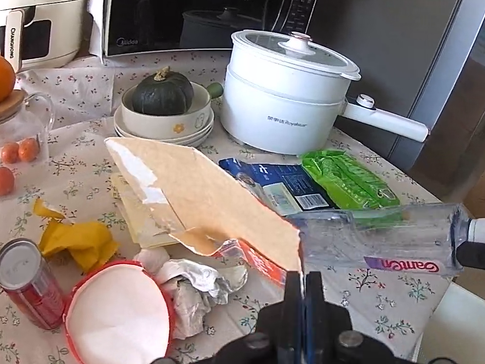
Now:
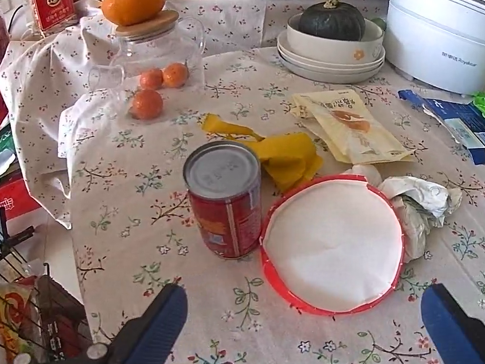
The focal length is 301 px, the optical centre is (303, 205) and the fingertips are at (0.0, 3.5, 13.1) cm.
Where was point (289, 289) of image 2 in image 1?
[82, 360]
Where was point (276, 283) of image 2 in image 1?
[75, 354]
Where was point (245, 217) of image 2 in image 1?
[39, 301]
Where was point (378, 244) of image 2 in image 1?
[149, 324]
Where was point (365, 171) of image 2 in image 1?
[147, 255]
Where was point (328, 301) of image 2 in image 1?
out of view
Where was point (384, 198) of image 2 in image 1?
[156, 282]
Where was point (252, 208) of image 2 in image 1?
[41, 294]
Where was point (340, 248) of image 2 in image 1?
[120, 326]
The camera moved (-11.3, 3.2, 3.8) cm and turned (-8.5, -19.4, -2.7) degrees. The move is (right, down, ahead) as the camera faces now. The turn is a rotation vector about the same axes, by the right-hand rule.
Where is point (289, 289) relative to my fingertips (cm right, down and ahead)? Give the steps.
Match in image 1: (82, 360)
Lens distortion: too large to triangulate
Depth by eye ≈ 22.0 cm
Right of the camera ≈ -1.0 cm
Down from the camera ≈ 6.4 cm
Offset = (right, down, depth) - fingertips = (-1.0, 6.4, 22.0) - (0.0, 3.5, 13.1) = (-1.0, 2.9, 8.9) cm
Between the fingers? no
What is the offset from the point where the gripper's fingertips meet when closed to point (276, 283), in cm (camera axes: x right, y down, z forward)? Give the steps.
Match in image 1: (75, 354)
Lens distortion: too large to triangulate
Depth by eye ≈ 22.0 cm
Right of the camera ≈ -2.0 cm
Down from the camera ≈ 5.9 cm
Offset = (right, down, depth) - fingertips = (-2.0, 5.9, 22.0) - (0.0, 3.5, 13.1) = (-2.0, 2.4, 8.9) cm
Between the fingers? no
